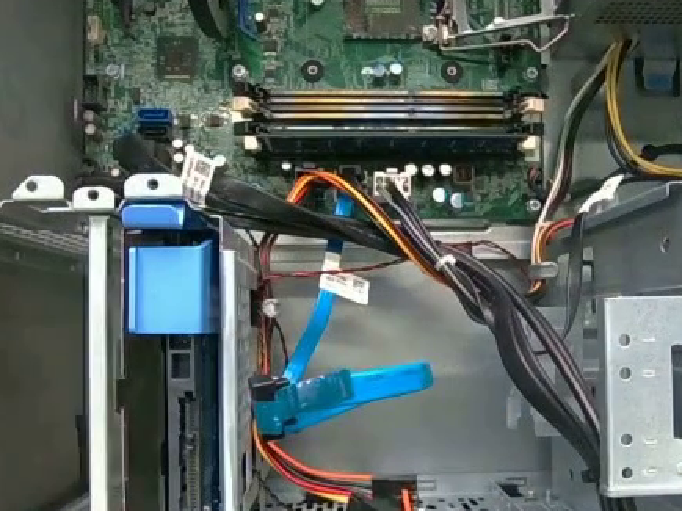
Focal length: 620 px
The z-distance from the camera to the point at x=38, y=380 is 0.279 meters.
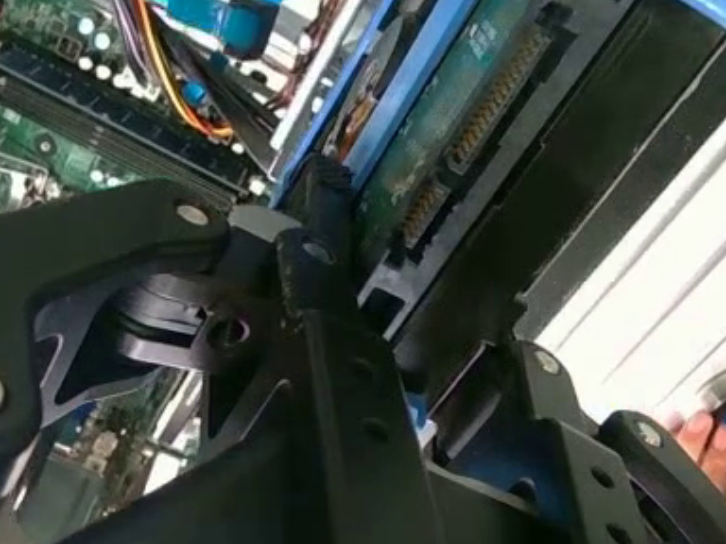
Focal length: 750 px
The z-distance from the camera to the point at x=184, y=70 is 0.319 meters.
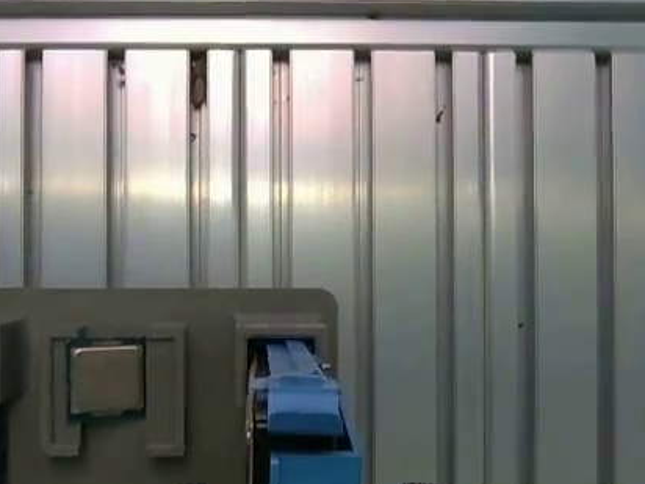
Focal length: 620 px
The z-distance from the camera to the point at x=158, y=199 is 0.296 meters.
